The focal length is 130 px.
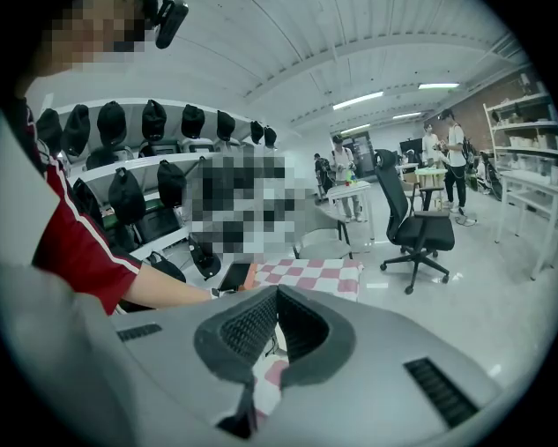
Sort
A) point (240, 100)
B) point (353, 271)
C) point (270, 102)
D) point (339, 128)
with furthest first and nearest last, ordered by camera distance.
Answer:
point (339, 128), point (270, 102), point (240, 100), point (353, 271)

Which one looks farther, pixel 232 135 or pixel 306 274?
pixel 232 135

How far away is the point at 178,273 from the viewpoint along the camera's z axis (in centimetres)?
50.2

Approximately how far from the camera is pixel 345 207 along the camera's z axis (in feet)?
7.997

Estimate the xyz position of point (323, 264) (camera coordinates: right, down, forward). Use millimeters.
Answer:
(216, 200, 623)

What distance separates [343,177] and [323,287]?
7.556 ft

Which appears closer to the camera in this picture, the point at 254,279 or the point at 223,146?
the point at 254,279

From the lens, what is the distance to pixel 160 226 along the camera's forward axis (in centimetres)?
65.3

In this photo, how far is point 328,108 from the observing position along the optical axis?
2833 mm

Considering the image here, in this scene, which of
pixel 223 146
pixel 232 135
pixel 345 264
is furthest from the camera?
pixel 232 135

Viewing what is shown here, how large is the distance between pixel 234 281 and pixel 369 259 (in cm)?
154.7

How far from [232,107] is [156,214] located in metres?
2.402

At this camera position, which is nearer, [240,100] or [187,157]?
[187,157]

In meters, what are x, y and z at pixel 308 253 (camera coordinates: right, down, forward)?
(0.259, 0.267, 1.155)

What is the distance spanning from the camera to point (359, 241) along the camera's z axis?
5.985 feet

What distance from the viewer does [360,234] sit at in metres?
1.986

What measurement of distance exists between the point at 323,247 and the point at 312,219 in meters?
0.321

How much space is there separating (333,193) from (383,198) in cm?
246.9

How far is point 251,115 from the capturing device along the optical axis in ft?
7.636

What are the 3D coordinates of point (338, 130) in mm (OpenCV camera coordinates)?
(2276, -3488, 4166)

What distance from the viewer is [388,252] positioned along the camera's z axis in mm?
1359

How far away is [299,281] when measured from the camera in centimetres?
56.5

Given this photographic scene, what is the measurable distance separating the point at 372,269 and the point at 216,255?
1.519m
